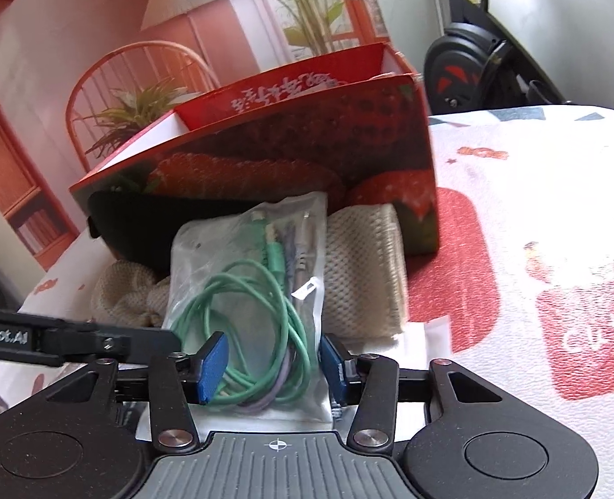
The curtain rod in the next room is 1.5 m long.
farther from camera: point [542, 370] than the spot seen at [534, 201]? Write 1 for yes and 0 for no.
0
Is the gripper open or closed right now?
The gripper is open, with its two blue-tipped fingers spread apart.
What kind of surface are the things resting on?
They are on a table with a white covering that has a red pattern.
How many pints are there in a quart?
Two pints
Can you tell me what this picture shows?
A black gripper with blue fingertips is in front of a clear plastic bag holding a coiled green cord, with a red box and some beige fabric behind it on a red-and-white patterned surface.
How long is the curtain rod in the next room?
The curtain rod is 1.5 m long.
